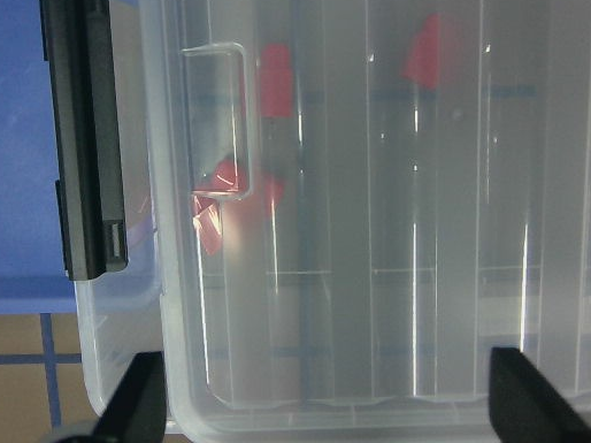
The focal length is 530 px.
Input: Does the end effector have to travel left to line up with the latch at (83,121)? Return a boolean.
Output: true
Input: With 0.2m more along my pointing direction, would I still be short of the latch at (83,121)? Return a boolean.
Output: false
